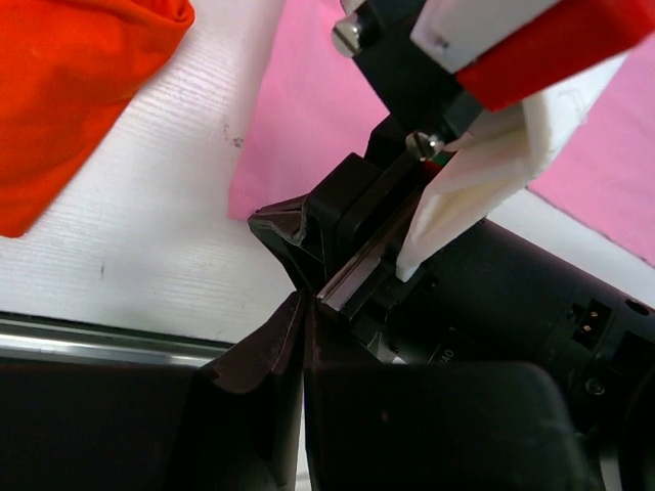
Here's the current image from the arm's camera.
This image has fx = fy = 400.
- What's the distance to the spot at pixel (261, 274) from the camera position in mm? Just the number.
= 288
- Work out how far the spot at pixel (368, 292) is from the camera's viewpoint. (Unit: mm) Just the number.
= 112
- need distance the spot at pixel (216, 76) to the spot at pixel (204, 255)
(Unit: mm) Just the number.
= 115
